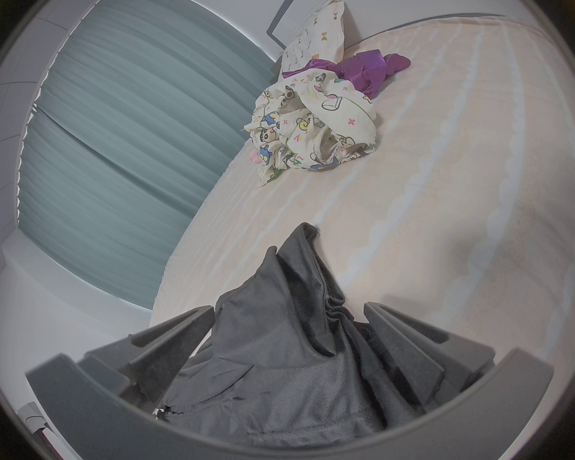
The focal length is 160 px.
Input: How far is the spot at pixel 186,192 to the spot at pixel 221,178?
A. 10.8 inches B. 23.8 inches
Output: B.
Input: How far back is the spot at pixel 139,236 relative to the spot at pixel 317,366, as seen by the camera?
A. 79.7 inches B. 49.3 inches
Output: B.
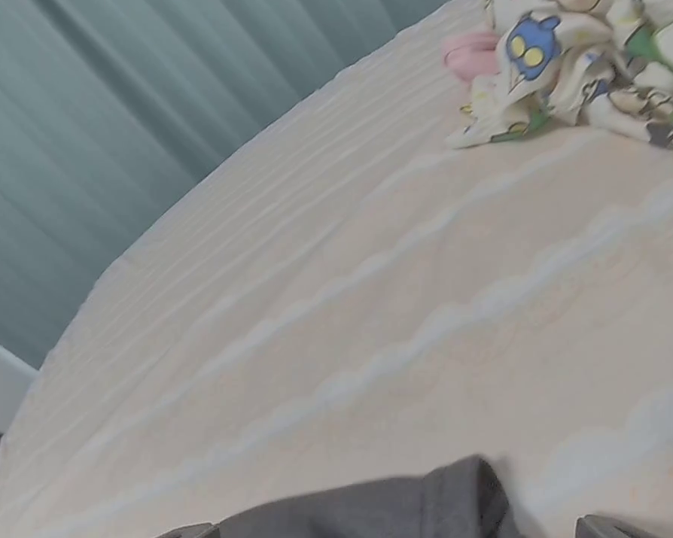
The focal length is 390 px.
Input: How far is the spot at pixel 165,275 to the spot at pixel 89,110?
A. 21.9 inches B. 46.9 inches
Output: B.
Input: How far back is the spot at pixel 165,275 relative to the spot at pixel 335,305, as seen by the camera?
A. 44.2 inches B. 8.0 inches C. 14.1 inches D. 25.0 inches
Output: C.
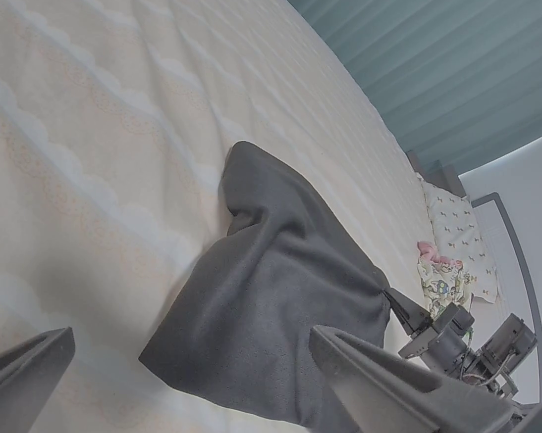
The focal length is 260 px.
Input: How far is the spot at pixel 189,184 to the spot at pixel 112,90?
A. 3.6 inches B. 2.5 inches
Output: A.
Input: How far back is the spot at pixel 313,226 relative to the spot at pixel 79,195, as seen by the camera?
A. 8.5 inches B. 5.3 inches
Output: B.
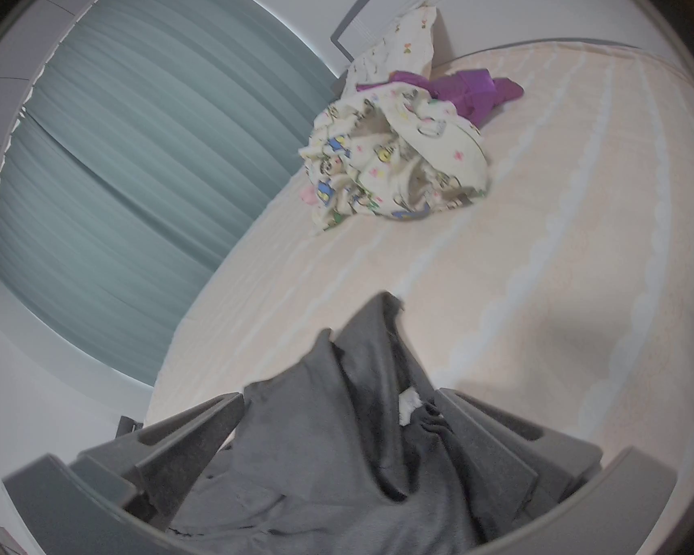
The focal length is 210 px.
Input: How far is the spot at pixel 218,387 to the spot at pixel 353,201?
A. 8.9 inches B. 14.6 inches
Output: B.
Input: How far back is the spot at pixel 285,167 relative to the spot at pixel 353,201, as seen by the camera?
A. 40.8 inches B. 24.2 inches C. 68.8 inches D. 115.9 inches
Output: A.
